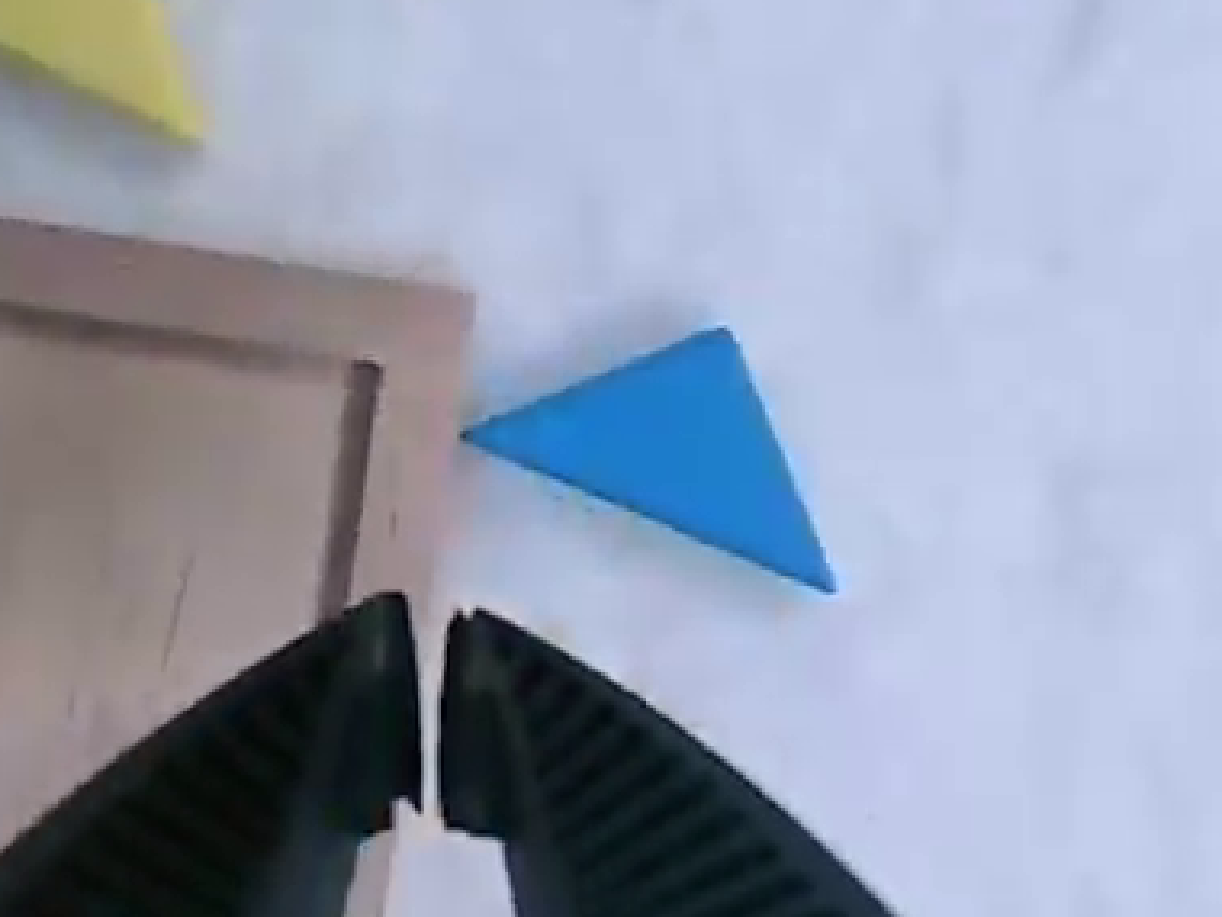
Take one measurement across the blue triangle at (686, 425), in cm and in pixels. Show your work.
Physical size ~ 2.5 cm
Edges: (648, 519), (727, 329)
Size in the image = sqrt((727 - 648)**2 + (519 - 329)**2) = 206 px
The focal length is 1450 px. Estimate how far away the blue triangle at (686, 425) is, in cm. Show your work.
Depth = focal length * physical size / size in the image = 1450 * 2.5 / 206 = 17.6 cm
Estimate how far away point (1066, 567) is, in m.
0.179
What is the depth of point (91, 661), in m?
0.180
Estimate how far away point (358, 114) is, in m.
0.180
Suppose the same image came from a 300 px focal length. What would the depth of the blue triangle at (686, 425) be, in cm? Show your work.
Depth = focal length * physical size / size in the image = 300 * 2.5 / 206 = 3.6 cm
